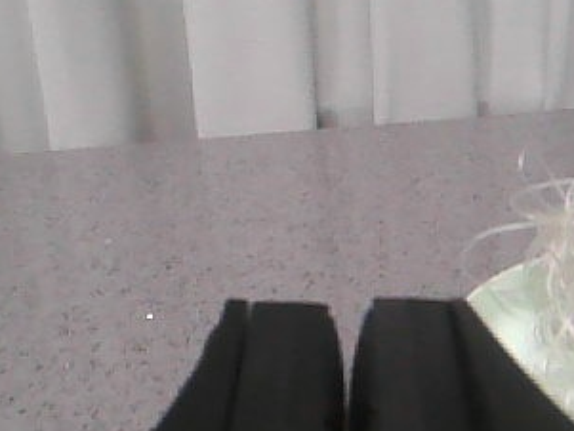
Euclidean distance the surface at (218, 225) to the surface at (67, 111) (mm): 229
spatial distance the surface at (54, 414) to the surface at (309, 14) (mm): 406
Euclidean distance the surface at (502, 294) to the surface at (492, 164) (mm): 222
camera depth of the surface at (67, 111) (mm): 748
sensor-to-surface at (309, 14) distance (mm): 718
